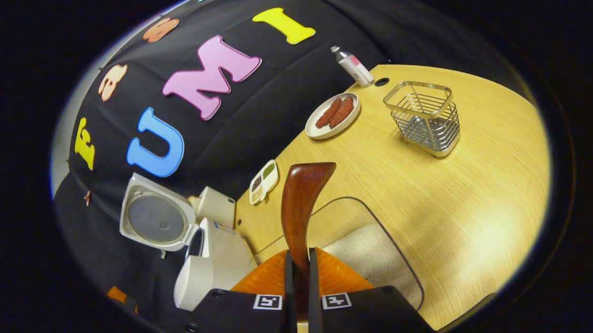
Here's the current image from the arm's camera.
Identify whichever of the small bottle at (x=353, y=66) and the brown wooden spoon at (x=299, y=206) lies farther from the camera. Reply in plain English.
My answer is the small bottle.
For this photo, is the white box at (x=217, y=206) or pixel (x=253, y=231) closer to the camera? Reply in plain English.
Pixel (x=253, y=231), by the look of it.
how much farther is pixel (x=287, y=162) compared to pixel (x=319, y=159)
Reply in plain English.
My estimate is 4.9 in.
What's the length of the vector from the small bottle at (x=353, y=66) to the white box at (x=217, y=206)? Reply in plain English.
~28.6 in
